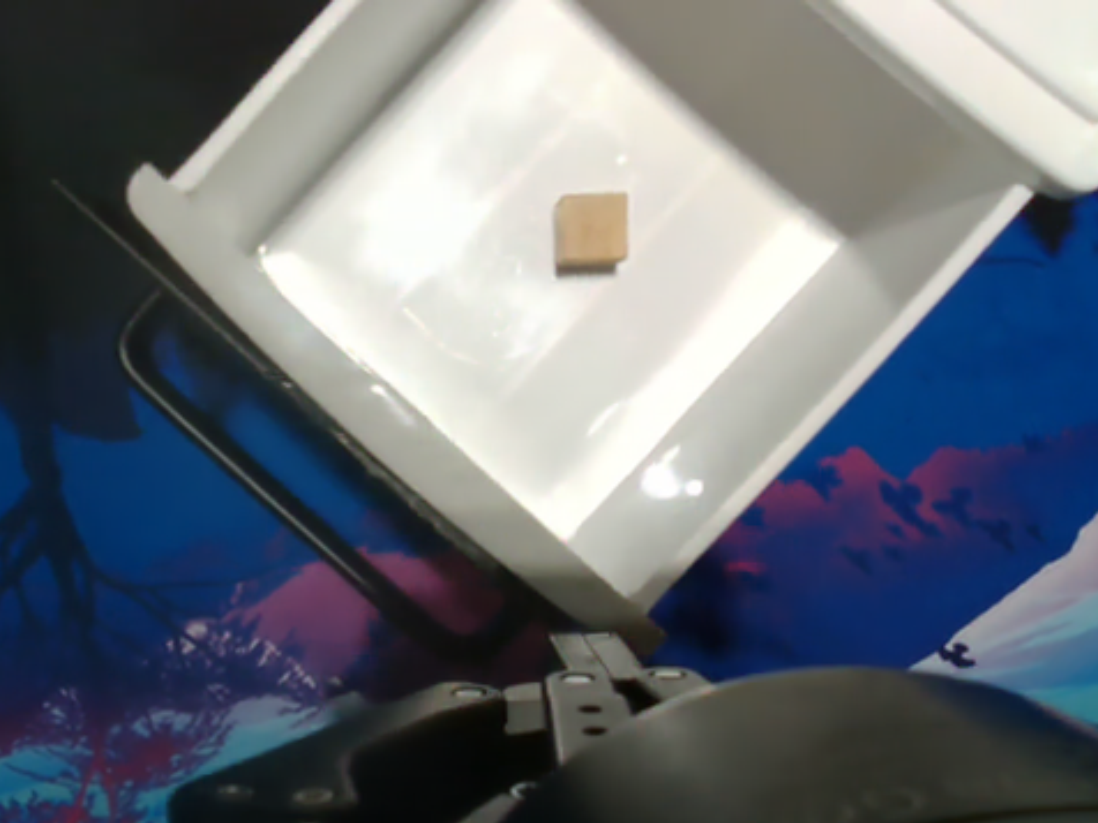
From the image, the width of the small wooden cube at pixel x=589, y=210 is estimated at 2.1cm.
